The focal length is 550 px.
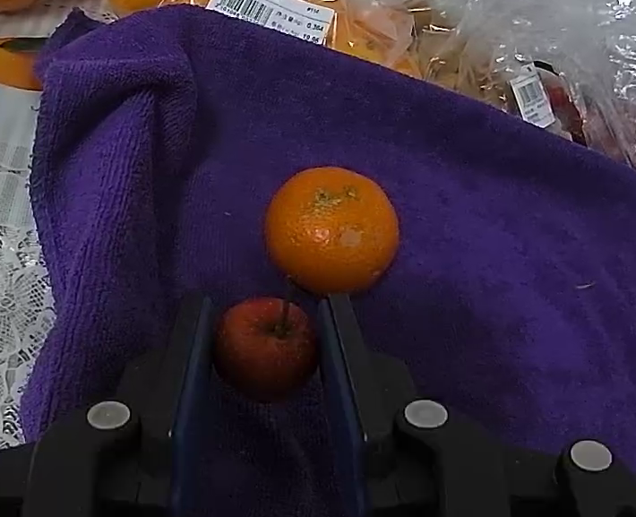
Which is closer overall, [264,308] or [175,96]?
[264,308]

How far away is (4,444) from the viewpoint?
11.2 centimetres

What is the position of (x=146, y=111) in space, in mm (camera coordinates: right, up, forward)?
(-49, 42, 149)

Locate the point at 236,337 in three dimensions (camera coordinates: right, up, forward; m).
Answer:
(-0.017, -0.017, 0.115)

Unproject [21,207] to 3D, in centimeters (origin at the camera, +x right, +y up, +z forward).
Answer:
(-9.2, 1.4, 15.4)

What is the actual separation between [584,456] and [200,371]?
0.219ft

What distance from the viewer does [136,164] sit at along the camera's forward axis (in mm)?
138

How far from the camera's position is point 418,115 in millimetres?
234

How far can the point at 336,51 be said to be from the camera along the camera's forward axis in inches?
8.55

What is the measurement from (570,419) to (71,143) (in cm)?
19.6

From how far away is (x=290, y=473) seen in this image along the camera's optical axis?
0.443 ft

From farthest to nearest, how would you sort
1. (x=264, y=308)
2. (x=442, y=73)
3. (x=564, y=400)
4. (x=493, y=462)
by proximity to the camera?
(x=442, y=73) > (x=564, y=400) > (x=264, y=308) > (x=493, y=462)

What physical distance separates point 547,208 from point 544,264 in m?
0.044

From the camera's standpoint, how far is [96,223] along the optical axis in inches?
4.74

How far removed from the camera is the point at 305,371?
11.7 centimetres

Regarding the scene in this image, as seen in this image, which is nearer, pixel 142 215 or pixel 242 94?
pixel 142 215

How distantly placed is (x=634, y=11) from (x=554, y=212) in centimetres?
16.7

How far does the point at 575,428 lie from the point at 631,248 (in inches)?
5.63

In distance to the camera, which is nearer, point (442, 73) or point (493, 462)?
point (493, 462)

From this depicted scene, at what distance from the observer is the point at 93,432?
75mm

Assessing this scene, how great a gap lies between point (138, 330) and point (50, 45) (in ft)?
0.470

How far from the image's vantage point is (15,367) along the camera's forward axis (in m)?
0.124

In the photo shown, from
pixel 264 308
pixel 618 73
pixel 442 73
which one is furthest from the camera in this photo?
pixel 618 73
